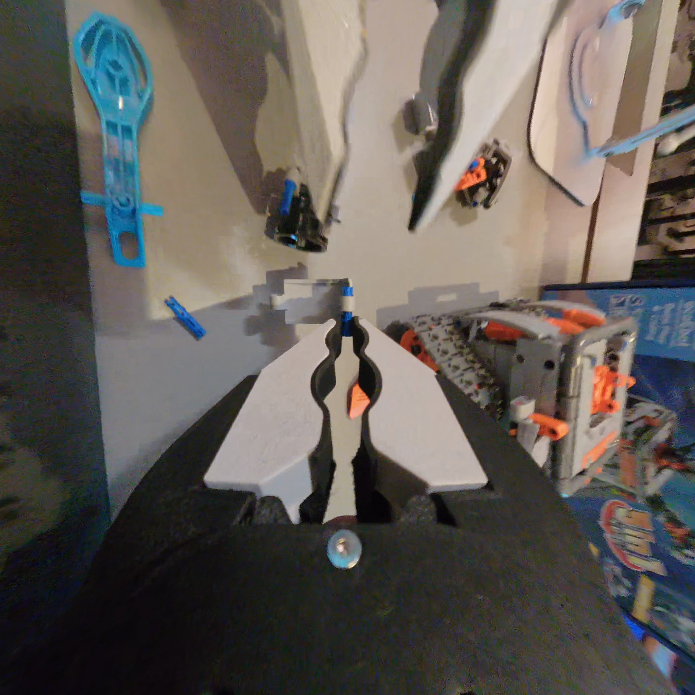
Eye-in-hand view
Which is closest to the camera between the small white sleeve @ <348, 301> and the spot at pixel <357, 176>?

The small white sleeve @ <348, 301>

Which is at less depth: the spot at pixel <137, 467> or the spot at pixel <173, 568>?

The spot at pixel <173, 568>

Identify whichever of the spot at pixel <523, 281> and the pale table @ <210, 368> lies farther from the camera.

The spot at pixel <523, 281>

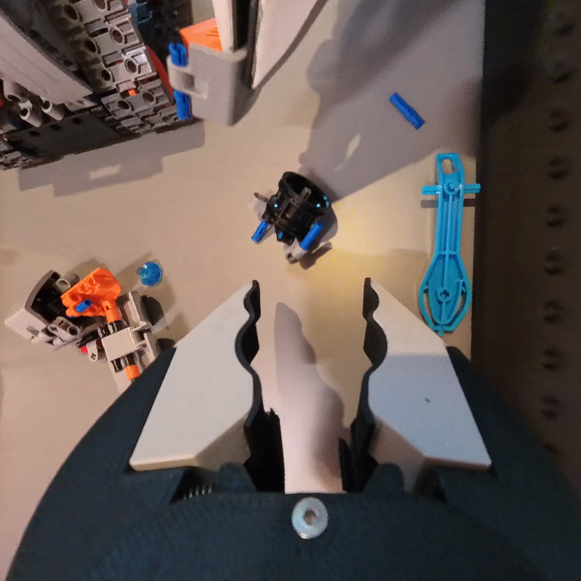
Which is closest to the camera between the tan table @ <208, 227> and the black dotted mat @ <577, 265>?

The black dotted mat

Identify whichever of the spot at pixel <253, 538> and the spot at pixel <332, 19> lies farther from the camera.

The spot at pixel <332, 19>

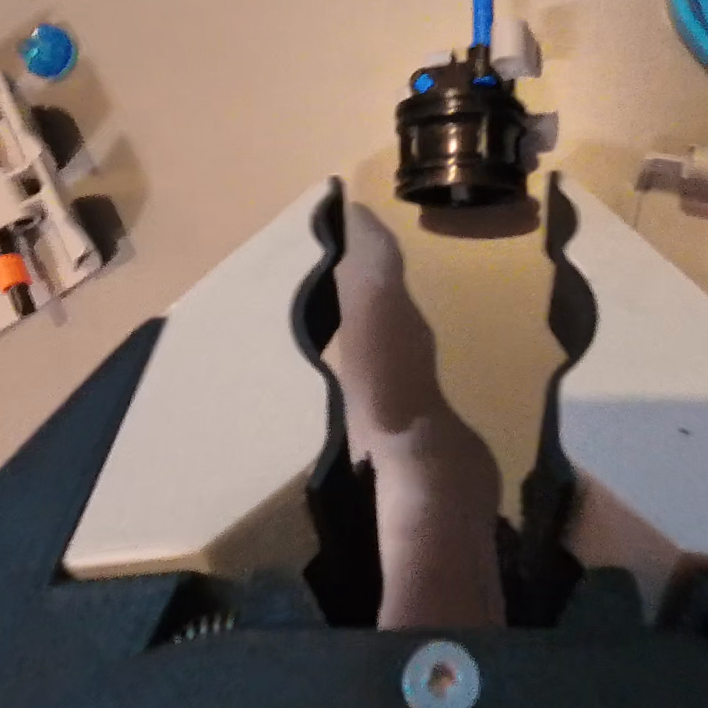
Which is closest to the camera between the spot at pixel <213, 558> and the black ribbed wheel hub @ <456, 146>?

The spot at pixel <213, 558>

Identify whichever of the spot at pixel <149, 519> and the spot at pixel <307, 341> lies farther from the camera.

The spot at pixel <307, 341>

